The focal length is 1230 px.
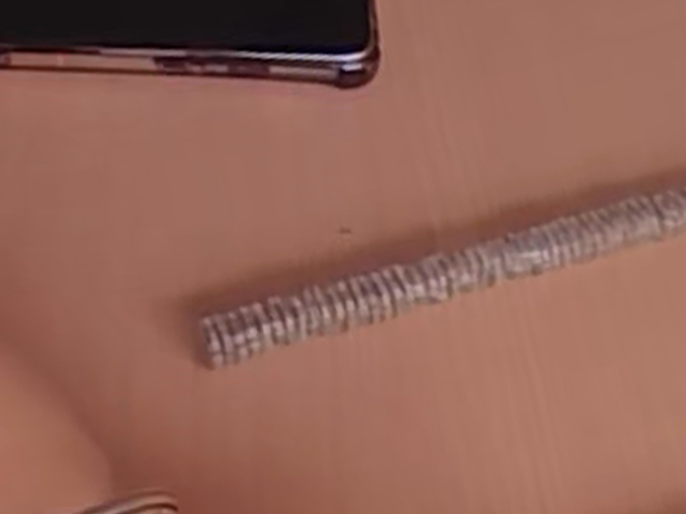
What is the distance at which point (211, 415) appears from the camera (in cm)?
36.5

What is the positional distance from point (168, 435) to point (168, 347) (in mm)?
30

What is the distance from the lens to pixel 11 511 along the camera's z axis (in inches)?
10.48

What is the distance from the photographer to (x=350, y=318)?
1.250 ft

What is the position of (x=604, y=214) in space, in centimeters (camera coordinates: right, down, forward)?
(8.7, -1.4, 41.0)

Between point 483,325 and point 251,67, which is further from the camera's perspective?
point 251,67

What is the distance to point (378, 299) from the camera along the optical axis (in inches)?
15.08

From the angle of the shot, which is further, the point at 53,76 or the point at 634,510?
the point at 53,76

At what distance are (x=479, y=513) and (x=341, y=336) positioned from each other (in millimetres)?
69

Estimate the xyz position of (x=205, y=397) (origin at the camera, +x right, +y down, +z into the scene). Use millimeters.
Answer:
(-41, 42, 367)

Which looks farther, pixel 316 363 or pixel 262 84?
pixel 262 84

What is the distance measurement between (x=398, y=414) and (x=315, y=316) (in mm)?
39

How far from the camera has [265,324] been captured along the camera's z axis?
1.223 ft

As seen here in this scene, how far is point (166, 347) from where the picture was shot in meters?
0.376

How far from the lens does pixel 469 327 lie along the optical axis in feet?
1.287

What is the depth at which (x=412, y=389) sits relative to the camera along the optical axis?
38.1cm

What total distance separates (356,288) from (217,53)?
120 mm

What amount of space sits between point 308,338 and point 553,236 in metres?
0.089

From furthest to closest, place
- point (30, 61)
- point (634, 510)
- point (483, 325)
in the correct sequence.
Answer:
1. point (30, 61)
2. point (483, 325)
3. point (634, 510)

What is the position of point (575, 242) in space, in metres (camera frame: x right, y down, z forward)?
(0.076, -0.005, 0.406)

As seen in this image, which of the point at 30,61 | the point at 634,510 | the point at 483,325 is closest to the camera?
the point at 634,510

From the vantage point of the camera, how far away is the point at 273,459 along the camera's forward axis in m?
0.362

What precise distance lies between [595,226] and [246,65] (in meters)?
0.139
